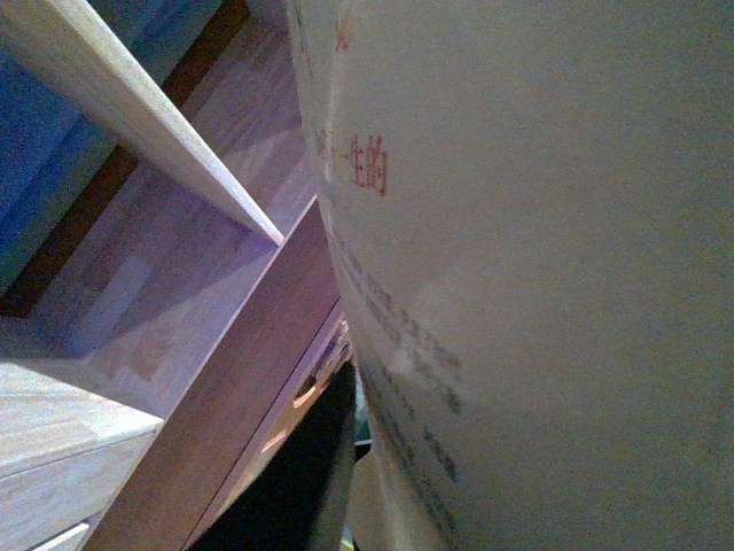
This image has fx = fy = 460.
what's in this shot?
A large pale surface with printed text fills the right side up close, with wooden shelves or furniture at a tilt on the left and a dark shape near the bottom.
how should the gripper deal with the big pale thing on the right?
Back off a little for a clearer view first, then grip it gently in case it's soft or thin.
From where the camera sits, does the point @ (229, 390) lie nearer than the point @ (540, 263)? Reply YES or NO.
NO.
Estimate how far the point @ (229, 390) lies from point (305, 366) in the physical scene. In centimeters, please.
12.7
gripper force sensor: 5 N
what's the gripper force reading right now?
The gripper force reads 5 N.
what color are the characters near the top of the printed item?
They're red.
